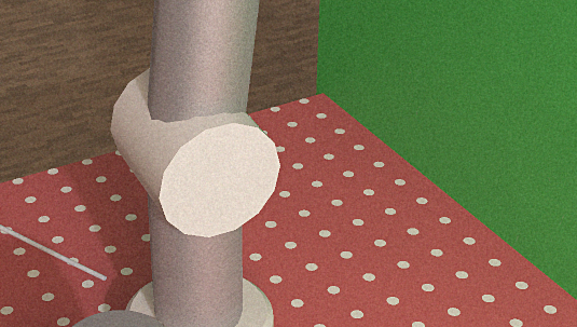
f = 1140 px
Between the surface at (x=147, y=304) and the surface at (x=203, y=113), what's closest to the camera?

The surface at (x=203, y=113)

Which is the more faraway one, the surface at (x=273, y=186) or the surface at (x=532, y=293)?

The surface at (x=532, y=293)

What depth does the camera see the surface at (x=166, y=321) at?

708 mm

Which lies at a shorter distance from the camera: the surface at (x=430, y=43) or the surface at (x=167, y=135)?

The surface at (x=167, y=135)

How far apart are the surface at (x=273, y=186) and the surface at (x=203, y=113) in real space, point to point?

64 mm

